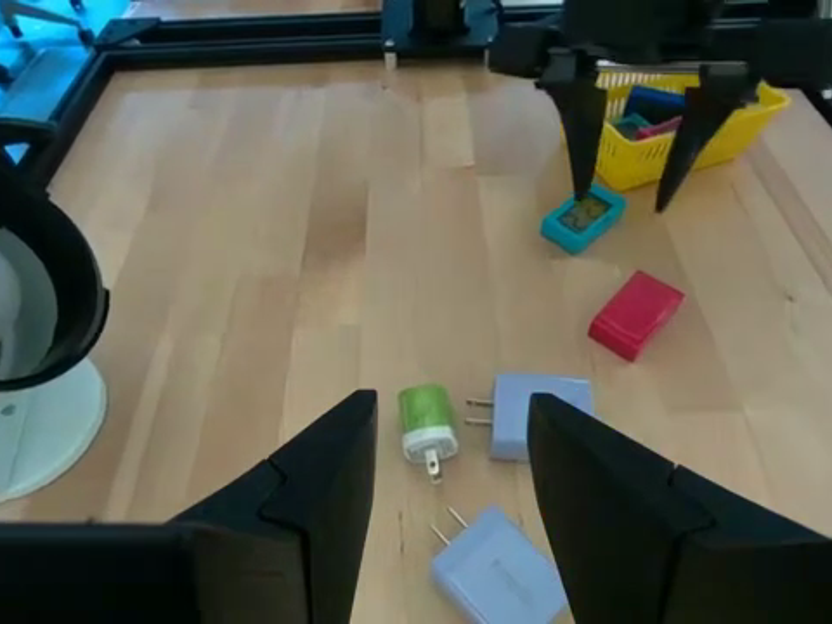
Please work out how wide the red block at (x=642, y=305) is. Measure in centimetres. Use a full sentence. To grasp the red block at (x=642, y=305), the gripper must open about 3.4 cm.
Can you tell how far the pale blue block at (x=515, y=383) is from the camera (centimetres)? Use a full sentence. The pale blue block at (x=515, y=383) has a depth from the camera of 32.5 cm.
What's the camera depth reading for the red block at (x=642, y=305) (centimetres)? Use a full sentence. Measured from the camera, the red block at (x=642, y=305) is 36.9 cm away.
What distance is there between the pale blue block at (x=515, y=383) and the red block at (x=642, y=305) (centimetres)? Use a full sentence. Measured point to point, the pale blue block at (x=515, y=383) and the red block at (x=642, y=305) are 11.3 cm apart.
